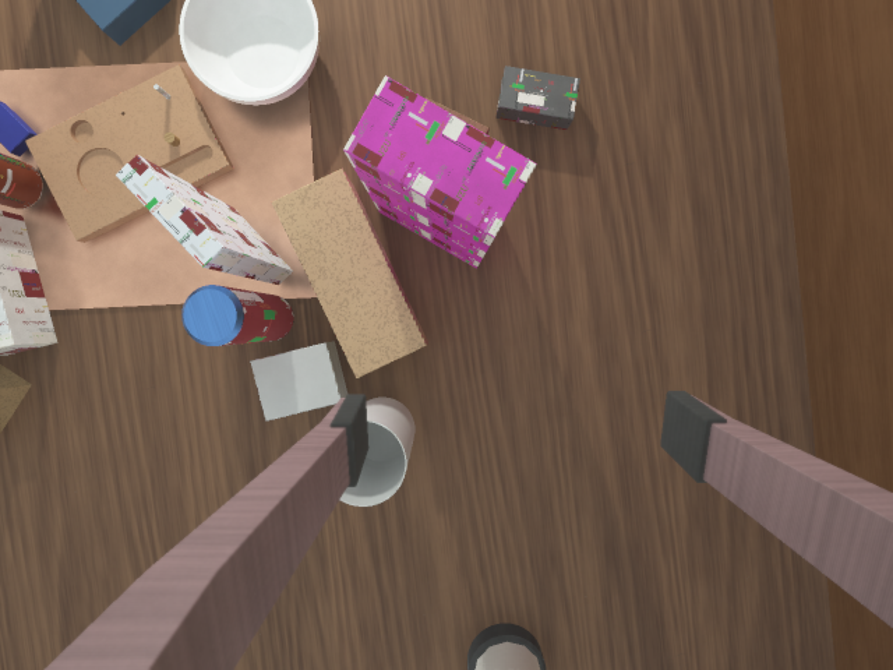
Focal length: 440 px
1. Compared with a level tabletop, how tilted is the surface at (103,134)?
0°.
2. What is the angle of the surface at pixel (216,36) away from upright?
56°.
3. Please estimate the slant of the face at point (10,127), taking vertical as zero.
89°.
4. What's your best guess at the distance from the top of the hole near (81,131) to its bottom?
7 mm.
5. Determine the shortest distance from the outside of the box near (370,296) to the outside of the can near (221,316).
45 mm.
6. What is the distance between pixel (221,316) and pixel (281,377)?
119 mm.
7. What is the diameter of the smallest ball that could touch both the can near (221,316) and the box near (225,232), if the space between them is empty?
12 mm.
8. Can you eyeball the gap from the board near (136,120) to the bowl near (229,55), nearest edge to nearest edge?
24 mm.
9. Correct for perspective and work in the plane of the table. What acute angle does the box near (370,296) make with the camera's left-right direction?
65°.
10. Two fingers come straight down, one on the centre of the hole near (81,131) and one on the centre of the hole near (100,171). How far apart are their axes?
49 mm.
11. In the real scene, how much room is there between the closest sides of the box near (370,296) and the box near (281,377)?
18 mm.
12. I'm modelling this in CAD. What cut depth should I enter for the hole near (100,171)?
4 mm.
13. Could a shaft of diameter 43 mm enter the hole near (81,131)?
No.
